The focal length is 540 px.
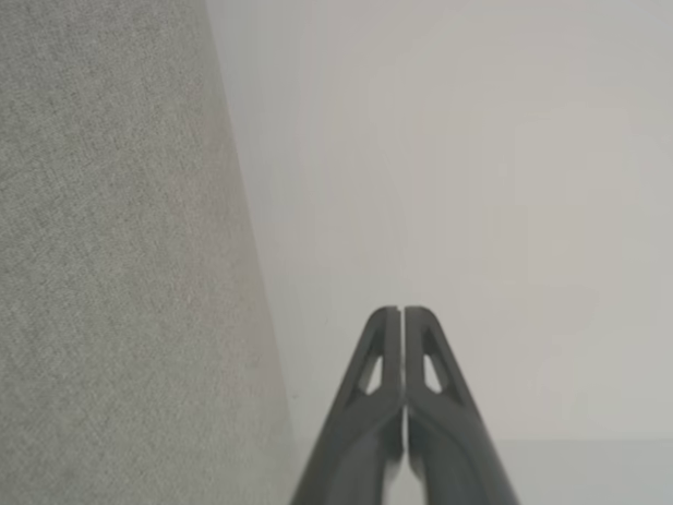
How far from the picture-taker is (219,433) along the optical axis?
356 millimetres

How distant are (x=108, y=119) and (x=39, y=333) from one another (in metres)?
0.095

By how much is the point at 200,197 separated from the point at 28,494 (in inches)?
7.15

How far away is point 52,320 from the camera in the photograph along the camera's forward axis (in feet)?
0.697

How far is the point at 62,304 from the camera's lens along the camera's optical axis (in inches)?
8.52

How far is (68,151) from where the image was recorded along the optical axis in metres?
0.220

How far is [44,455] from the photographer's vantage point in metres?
0.209

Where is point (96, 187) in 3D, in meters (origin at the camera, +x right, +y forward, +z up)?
(-0.099, 0.237, 0.027)

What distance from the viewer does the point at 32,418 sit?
0.665ft

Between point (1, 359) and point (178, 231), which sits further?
point (178, 231)

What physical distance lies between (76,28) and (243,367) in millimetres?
259

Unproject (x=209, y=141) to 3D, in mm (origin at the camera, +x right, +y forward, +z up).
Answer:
(-80, 357, 72)

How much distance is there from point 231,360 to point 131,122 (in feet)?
0.604

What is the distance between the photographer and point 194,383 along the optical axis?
1.053 ft

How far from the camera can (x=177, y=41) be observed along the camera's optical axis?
31.3cm

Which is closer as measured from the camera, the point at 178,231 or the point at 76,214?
the point at 76,214

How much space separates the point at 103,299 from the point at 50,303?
0.096 ft

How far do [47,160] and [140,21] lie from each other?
0.337 feet

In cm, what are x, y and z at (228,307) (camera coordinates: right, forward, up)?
(-7.2, 37.9, -3.7)

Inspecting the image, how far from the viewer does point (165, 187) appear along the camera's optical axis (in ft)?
0.960
